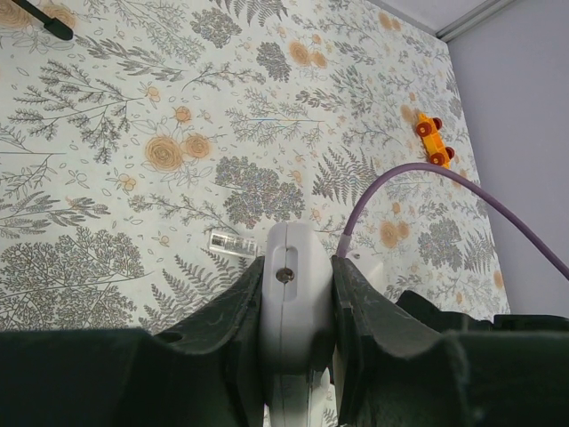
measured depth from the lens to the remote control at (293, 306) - 10.0 cm.
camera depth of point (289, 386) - 10.3 cm.
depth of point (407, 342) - 6.9 cm.
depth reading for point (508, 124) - 82.0 cm.
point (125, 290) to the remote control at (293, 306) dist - 30.5 cm.
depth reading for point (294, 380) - 10.1 cm.
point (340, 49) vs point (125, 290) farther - Point (340, 49).
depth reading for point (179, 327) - 8.3 cm.
